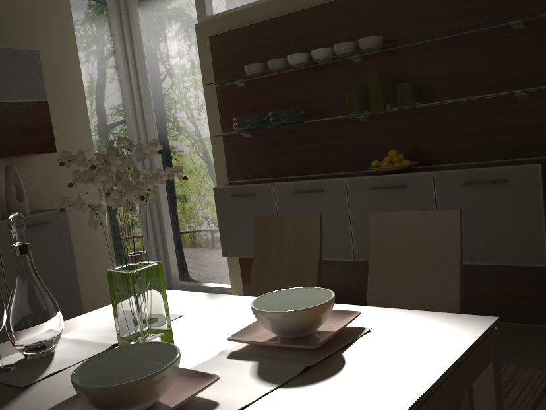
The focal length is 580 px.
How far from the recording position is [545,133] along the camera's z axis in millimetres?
3387

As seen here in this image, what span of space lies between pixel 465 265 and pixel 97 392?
3.11 meters

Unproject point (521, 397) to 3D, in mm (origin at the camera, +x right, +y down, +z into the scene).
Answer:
(1169, 904, 2711)

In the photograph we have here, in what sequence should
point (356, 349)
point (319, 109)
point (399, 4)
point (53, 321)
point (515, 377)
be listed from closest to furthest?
point (356, 349) → point (53, 321) → point (515, 377) → point (399, 4) → point (319, 109)

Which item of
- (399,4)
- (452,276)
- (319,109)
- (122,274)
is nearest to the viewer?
(122,274)

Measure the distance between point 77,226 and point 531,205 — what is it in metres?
3.65

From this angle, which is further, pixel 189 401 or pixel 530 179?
pixel 530 179

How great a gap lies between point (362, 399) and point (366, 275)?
10.4ft

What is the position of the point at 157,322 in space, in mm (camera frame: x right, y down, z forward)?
(-317, 324, 1619)

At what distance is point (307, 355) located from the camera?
1.45 m

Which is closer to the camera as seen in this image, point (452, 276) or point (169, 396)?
point (169, 396)

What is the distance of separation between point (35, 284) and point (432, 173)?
2.47m

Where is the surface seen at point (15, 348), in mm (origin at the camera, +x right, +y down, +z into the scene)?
(-809, 452, 1858)

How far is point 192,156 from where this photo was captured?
5.45 m

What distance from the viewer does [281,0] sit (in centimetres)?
442

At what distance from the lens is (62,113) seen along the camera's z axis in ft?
16.4

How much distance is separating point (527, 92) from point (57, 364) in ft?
9.21

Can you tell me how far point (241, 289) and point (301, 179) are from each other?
144 centimetres

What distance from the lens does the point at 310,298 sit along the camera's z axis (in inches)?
66.3

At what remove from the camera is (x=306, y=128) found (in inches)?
174

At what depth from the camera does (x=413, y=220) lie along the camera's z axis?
2.14m

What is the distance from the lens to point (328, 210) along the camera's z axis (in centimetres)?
400

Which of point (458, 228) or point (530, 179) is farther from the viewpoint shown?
point (530, 179)
